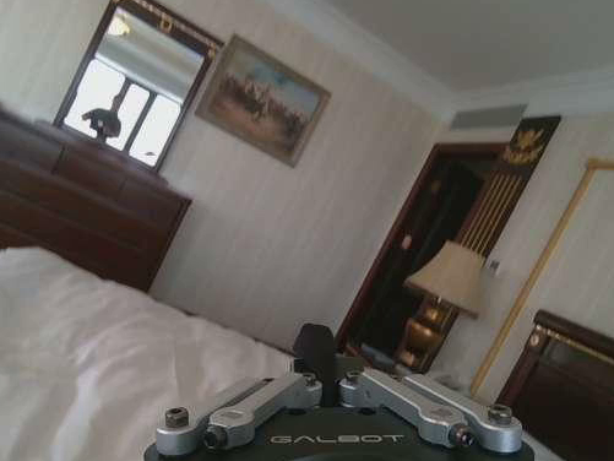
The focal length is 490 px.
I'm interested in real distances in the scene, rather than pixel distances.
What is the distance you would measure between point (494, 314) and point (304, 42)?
2258 millimetres

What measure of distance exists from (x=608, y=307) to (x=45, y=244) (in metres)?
2.871

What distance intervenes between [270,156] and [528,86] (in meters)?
1.783

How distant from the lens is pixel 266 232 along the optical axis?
3650 mm

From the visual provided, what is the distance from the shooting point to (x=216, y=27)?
3306mm

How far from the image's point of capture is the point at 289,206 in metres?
3.676

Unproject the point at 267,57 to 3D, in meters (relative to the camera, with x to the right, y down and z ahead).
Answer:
(-0.276, -1.209, 3.431)

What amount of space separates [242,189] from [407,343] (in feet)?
5.358

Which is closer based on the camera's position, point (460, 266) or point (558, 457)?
point (558, 457)

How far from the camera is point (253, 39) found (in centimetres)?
339.6

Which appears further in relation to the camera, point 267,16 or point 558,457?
point 267,16

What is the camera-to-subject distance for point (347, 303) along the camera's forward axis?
12.979 ft

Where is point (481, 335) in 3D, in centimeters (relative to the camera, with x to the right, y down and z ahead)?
(94.3, 57.0, 261.3)

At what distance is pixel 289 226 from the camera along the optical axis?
370.1 centimetres

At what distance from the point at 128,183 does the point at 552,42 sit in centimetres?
248.8

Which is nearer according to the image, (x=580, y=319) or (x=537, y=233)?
(x=580, y=319)

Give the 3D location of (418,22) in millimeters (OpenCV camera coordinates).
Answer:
(708, -1321, 3152)

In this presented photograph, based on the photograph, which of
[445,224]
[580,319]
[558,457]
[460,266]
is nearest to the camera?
[558,457]

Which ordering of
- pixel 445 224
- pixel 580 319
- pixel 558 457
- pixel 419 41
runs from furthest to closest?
pixel 445 224, pixel 419 41, pixel 580 319, pixel 558 457

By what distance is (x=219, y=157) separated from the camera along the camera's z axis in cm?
345.4

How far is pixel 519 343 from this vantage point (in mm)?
2382

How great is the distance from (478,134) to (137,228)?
2407 millimetres

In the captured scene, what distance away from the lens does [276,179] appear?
3.607 m
